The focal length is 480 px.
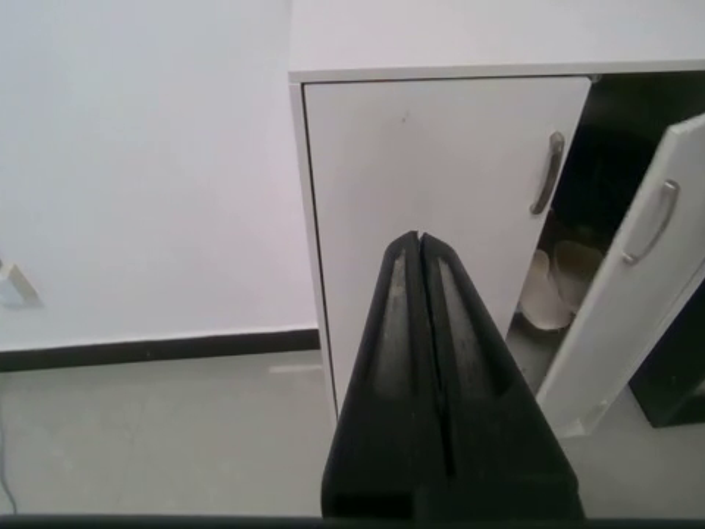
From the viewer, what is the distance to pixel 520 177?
1.508 feet

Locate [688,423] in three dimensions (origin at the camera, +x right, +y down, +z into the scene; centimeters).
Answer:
(71.5, 33.9, 98.1)

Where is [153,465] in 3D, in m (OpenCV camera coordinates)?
(-0.380, 0.384, 0.944)

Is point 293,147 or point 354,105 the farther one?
point 293,147

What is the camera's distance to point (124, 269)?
35.46 inches

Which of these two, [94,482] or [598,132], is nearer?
[598,132]

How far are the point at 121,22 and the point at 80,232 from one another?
0.37 metres

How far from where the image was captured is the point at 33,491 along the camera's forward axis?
0.92 metres

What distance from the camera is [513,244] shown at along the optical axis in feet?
1.73

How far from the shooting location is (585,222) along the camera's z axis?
0.57 metres

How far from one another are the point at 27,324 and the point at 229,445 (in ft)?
1.53

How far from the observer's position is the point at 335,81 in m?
0.38

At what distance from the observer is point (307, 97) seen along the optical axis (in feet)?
1.26

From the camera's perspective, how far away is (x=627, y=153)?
24.51 inches

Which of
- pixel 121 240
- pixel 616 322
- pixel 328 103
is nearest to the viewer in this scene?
pixel 328 103

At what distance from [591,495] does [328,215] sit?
801mm

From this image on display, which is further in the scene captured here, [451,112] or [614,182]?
[614,182]

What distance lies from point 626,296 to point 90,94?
0.73 meters

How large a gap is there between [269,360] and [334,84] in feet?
2.65

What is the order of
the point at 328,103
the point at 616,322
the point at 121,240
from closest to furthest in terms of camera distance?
the point at 328,103, the point at 616,322, the point at 121,240

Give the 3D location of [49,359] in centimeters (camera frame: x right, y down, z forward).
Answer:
(-64.0, 20.1, 105.8)

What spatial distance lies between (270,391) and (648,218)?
2.662ft

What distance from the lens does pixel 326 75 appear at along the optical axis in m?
0.37
